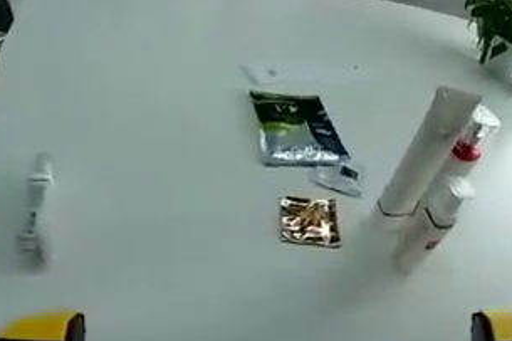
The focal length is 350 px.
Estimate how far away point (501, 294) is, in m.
0.352
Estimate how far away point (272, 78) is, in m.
0.585
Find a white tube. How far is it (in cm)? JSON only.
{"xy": [452, 108], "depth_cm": 28.3}
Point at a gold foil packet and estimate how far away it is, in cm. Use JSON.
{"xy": [306, 220], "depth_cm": 37.7}
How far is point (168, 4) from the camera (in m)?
0.755
